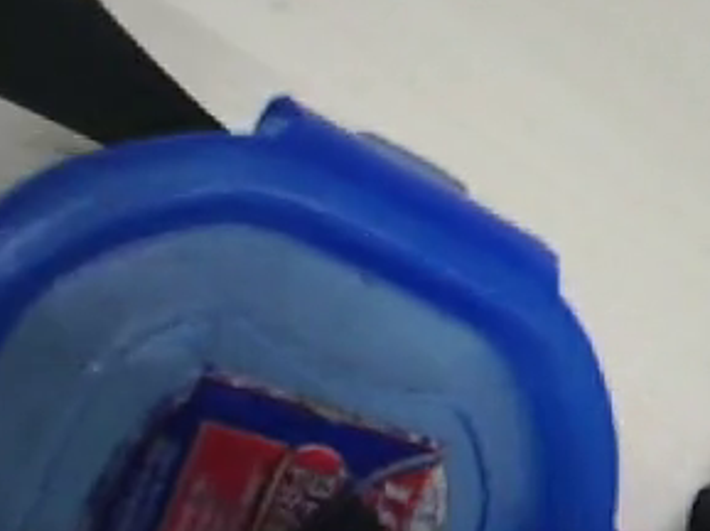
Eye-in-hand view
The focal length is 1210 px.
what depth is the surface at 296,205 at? 4.9 inches.
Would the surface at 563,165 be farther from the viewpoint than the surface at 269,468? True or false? True.
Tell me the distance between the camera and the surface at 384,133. 12.2 inches.
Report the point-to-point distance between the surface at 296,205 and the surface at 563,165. 7.8 inches.
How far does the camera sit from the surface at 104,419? 4.8 inches.
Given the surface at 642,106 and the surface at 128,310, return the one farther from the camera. The surface at 642,106.
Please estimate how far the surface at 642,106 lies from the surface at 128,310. 8.7 inches.
